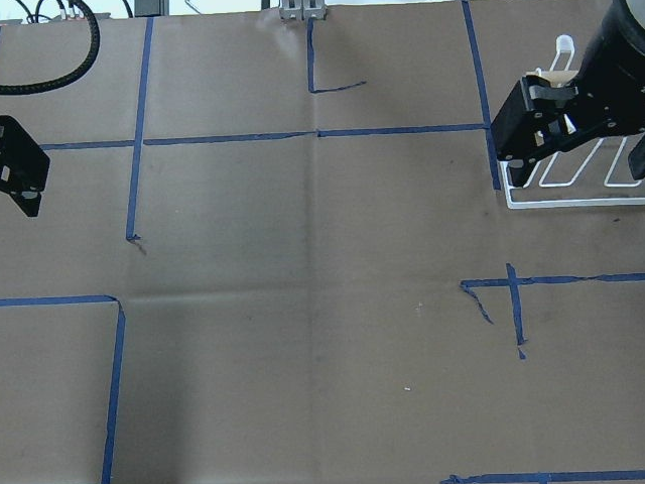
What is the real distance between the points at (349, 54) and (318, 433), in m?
0.566
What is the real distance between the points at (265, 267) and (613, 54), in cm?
56.2
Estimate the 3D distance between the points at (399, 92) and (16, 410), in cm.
66.3
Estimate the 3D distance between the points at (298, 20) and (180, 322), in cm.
50.5
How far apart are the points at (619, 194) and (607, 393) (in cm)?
27.3
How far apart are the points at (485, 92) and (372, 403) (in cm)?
48.3
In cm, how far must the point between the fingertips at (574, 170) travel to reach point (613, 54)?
15.4
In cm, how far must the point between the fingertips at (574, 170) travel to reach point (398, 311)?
36.0
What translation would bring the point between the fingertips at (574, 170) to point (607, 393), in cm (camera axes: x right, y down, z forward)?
14.3, 20.5, 27.1
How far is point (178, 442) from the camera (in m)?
0.813
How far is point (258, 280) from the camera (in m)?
0.898
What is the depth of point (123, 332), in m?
0.875
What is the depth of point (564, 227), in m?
0.903
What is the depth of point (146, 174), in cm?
97.4
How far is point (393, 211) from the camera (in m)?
0.924
